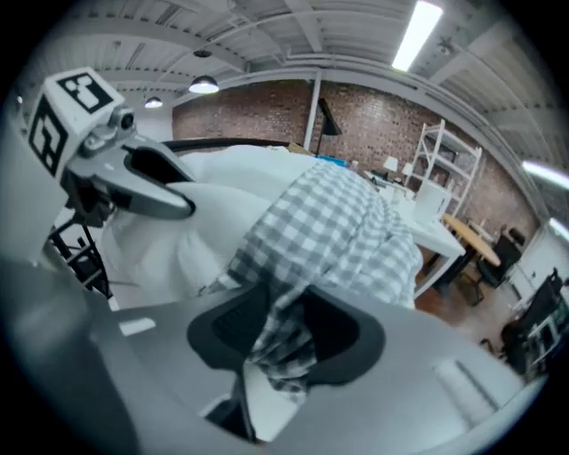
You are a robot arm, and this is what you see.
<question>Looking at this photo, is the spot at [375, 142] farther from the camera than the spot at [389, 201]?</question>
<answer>Yes.</answer>
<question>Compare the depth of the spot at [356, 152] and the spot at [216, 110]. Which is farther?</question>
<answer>The spot at [216, 110].</answer>
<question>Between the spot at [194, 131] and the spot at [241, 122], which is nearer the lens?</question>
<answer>The spot at [241, 122].</answer>
